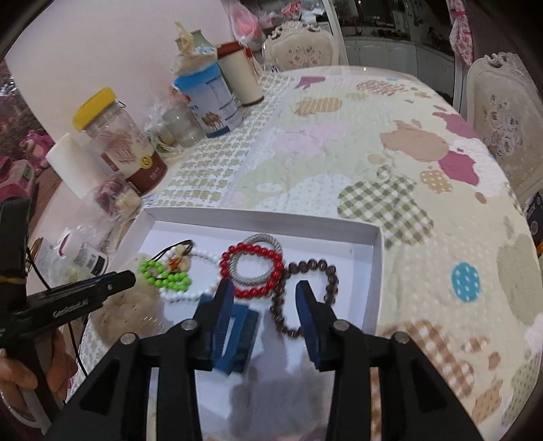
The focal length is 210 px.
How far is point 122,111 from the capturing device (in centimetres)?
30.1

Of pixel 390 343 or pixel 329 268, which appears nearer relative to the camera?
pixel 390 343

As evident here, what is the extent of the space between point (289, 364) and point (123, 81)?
2.404 ft

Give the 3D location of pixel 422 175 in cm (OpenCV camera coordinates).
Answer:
(20.9, -7.3, 20.3)

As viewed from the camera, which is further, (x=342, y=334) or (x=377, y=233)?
(x=377, y=233)

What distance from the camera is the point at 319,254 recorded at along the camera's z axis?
0.197 meters

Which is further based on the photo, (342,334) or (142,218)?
(142,218)

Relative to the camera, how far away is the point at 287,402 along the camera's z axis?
0.128m

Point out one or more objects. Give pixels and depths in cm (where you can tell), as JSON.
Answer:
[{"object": "silver braided ring", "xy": [261, 258]}, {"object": "blue hair clip", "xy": [241, 336], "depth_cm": 15.0}, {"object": "green bead bracelet", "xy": [166, 275]}, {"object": "brown bead bracelet", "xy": [332, 280]}, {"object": "white bead necklace", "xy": [204, 254]}, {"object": "shallow white cardboard tray", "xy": [261, 216], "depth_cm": 21.6}]

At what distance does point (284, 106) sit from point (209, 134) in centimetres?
18.7

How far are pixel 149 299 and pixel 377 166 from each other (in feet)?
1.091

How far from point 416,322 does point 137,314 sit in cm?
28.1

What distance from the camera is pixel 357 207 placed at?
0.214 m

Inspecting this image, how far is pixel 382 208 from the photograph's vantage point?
0.658 ft

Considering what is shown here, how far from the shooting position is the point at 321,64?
946 millimetres

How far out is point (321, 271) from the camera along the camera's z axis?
0.609ft

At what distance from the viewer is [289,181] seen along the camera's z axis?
0.888ft

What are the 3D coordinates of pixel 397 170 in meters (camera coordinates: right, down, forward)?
(0.177, -0.080, 0.221)
